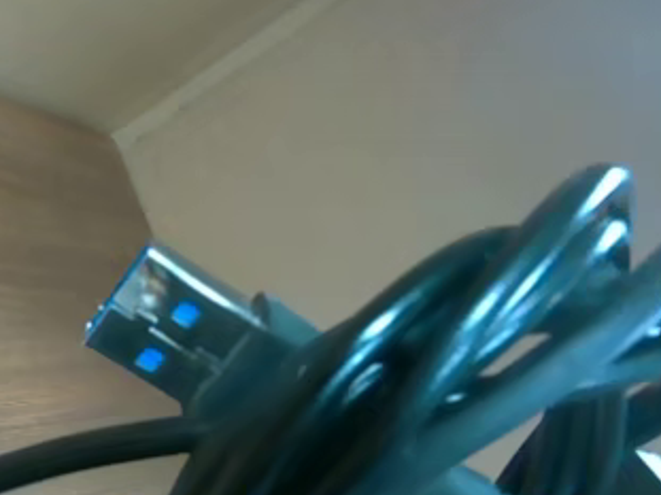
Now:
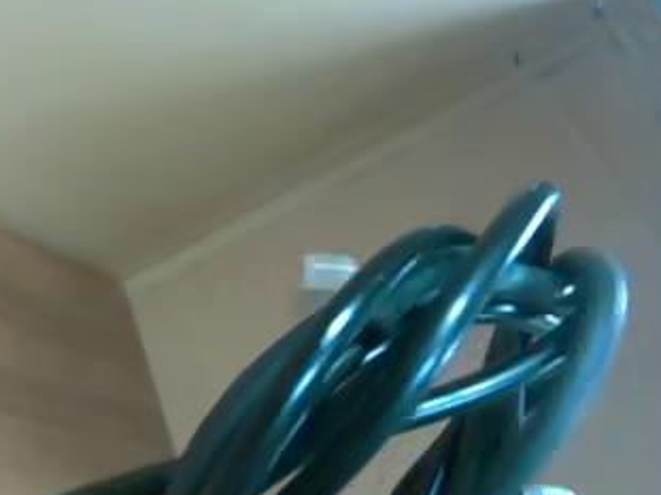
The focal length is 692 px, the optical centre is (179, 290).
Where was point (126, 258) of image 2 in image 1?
[111, 106]
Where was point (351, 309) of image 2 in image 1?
moved
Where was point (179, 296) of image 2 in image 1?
[174, 144]
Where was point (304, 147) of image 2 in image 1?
out of view
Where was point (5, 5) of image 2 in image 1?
out of view
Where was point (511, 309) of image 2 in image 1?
on the gripper
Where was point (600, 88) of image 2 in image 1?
out of view
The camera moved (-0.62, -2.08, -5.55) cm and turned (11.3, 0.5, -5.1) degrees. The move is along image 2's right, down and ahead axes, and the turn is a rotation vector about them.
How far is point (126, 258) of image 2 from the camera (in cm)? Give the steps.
Match in image 1: (111, 106)
Lens distortion: small
Without the rotation = (111, 106) rotated by (-11.3, -0.5, 5.1) degrees = (117, 241)
Shift in y = 241 - 258 = -17 px
Pixels from centre = 241 - 290 = -49 px
Depth = (focal length · move down - pixels from centre · move ahead) / shift = (692 · (-2.08) - (-49) · (-5.55)) / (-17) = (-1439.36 - 271.95) / (-17) = -1711.31 / (-17) = 100.7 cm
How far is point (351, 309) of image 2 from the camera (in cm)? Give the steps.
Match in image 1: it moved, so can't triangulate
Depth ≈ 8.8 cm
